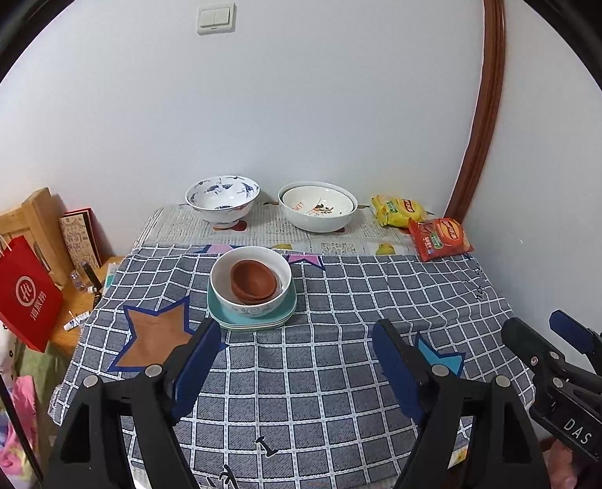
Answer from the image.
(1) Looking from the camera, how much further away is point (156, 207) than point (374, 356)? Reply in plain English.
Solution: by 30.4 centimeters
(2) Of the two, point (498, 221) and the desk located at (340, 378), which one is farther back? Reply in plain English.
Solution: I think point (498, 221).
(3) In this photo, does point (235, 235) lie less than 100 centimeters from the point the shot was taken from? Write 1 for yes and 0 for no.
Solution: 1
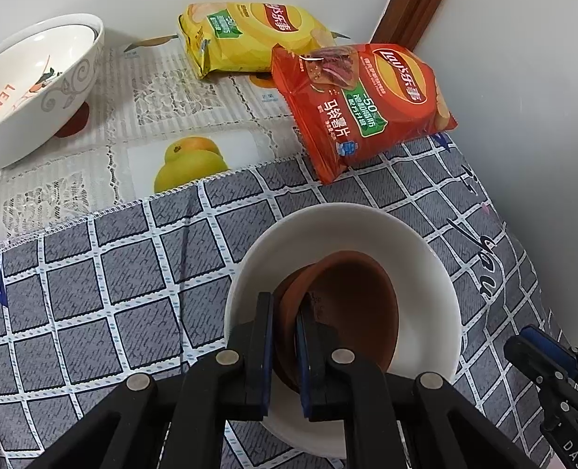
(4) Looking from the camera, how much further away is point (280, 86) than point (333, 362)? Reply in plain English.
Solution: by 13.4 centimeters
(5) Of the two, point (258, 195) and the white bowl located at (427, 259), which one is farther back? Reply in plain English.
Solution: I think point (258, 195).
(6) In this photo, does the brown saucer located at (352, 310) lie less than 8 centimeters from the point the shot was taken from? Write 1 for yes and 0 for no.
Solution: 0
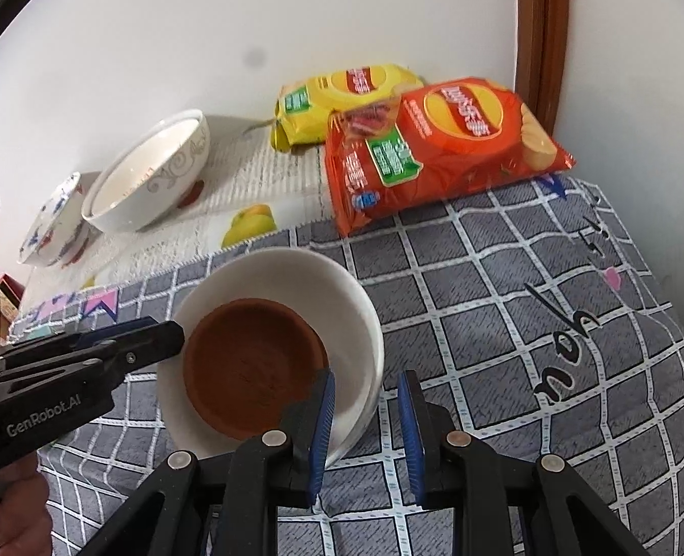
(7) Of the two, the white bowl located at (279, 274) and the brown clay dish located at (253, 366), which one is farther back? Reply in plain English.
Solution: I think the white bowl.
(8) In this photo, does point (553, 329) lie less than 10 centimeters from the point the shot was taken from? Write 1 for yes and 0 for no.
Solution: 0
